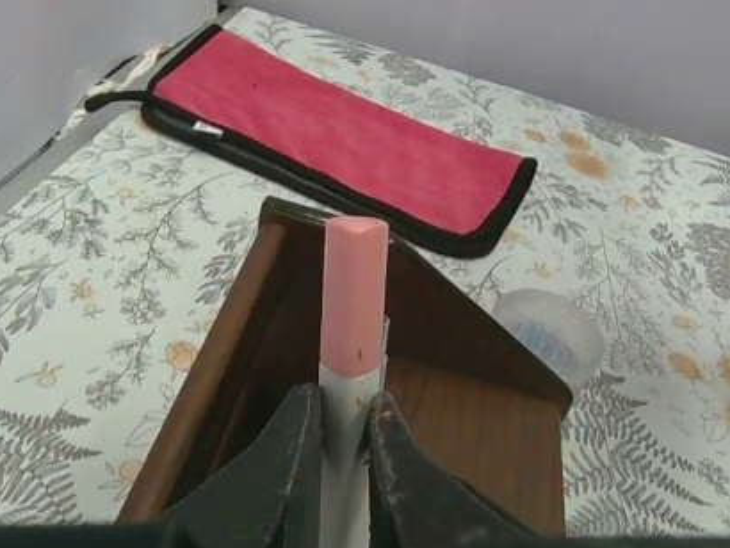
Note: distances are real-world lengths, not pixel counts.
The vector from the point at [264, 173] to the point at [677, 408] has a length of 30.8 centimetres.
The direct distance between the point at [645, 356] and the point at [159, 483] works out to 35.8 centimetres.
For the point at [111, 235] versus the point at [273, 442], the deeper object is the point at [111, 235].
